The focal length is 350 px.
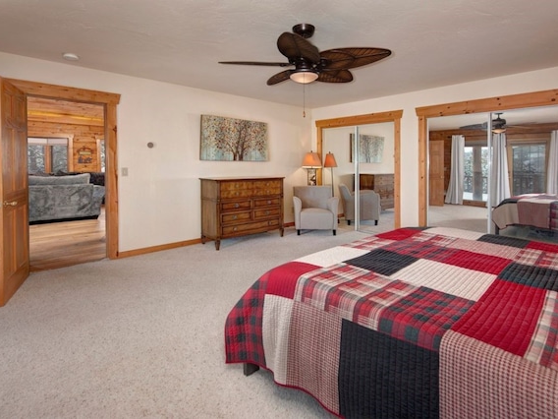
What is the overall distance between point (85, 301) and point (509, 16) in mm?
4381

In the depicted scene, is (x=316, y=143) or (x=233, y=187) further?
(x=316, y=143)

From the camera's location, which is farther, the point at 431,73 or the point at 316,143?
the point at 316,143

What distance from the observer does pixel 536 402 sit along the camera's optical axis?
0.91 meters

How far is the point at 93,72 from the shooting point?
4320 millimetres

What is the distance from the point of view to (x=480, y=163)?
5134 millimetres

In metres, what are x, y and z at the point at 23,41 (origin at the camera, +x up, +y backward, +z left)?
(1.62, -3.39, 2.46)

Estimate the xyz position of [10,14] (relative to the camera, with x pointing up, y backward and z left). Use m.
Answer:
(1.55, -2.80, 2.13)

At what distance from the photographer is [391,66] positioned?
4.11 metres

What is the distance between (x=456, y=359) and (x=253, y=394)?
3.77 feet

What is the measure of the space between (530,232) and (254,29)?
436cm

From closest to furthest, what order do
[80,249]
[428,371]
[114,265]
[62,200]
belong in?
1. [428,371]
2. [114,265]
3. [80,249]
4. [62,200]

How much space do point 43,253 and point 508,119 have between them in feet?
21.9

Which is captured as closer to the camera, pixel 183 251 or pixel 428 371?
pixel 428 371

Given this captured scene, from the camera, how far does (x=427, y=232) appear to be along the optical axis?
265 cm

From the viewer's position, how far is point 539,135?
4491 mm

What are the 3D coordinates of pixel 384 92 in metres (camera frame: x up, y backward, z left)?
(1.88, -5.54, -1.70)

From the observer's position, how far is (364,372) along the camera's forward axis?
1348mm

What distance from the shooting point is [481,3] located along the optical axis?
8.48ft

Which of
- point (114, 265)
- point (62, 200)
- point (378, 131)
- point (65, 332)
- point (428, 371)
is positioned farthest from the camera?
point (62, 200)

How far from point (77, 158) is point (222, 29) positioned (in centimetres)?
1059

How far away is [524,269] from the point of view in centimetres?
175

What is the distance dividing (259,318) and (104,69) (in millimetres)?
3969
